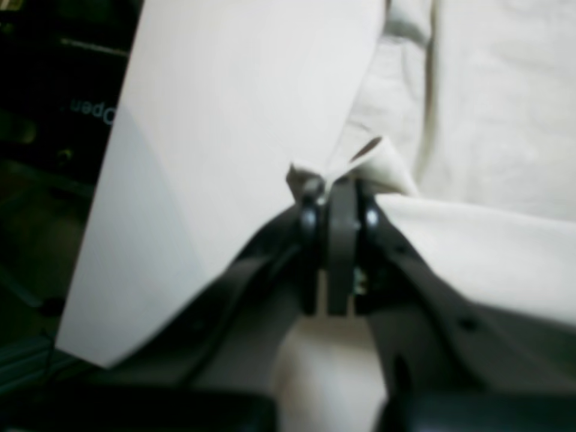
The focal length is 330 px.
> What's the distance to the point at column 178, row 249 from the camera position, in metres?
0.252 m.
> Compare the depth of the point at column 273, row 61 and the point at column 426, row 289. Which is farther?
The point at column 273, row 61.
> Please compute the straight-line distance between the point at column 358, row 357 and the point at column 178, row 249. Give it in metres.
0.149 m.
